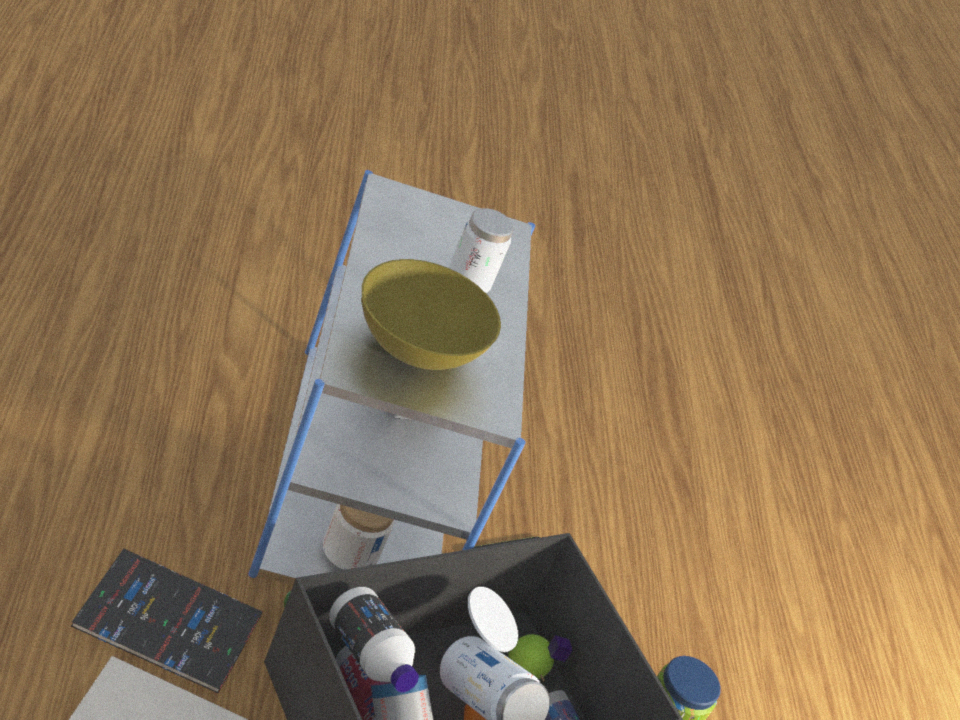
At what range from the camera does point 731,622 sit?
2024 millimetres

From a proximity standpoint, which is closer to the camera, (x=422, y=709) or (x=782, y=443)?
(x=422, y=709)

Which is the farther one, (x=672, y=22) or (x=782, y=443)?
(x=672, y=22)

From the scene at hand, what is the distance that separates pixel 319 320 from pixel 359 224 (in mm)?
312

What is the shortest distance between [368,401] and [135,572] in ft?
1.326

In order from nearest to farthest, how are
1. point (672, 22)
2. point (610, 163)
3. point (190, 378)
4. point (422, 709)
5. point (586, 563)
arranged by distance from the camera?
point (422, 709)
point (586, 563)
point (190, 378)
point (610, 163)
point (672, 22)

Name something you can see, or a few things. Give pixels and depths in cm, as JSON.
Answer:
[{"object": "cube", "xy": [560, 648], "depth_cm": 176.1}, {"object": "bowl", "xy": [428, 314], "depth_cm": 172.4}]

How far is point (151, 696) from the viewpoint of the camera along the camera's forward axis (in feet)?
5.151

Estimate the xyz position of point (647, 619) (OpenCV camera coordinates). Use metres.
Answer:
(0.246, 0.381, 1.971)

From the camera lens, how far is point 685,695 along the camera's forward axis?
1.749 meters

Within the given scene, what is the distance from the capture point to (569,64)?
3274 millimetres

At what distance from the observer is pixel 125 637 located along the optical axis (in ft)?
5.393

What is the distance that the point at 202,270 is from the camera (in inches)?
87.78

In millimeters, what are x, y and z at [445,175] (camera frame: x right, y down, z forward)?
(-70, -372, 2704)

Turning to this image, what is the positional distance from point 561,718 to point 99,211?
116.0 centimetres

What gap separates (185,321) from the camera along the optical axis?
212.2 centimetres

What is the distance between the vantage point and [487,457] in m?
2.119

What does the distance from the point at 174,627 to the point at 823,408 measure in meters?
1.359
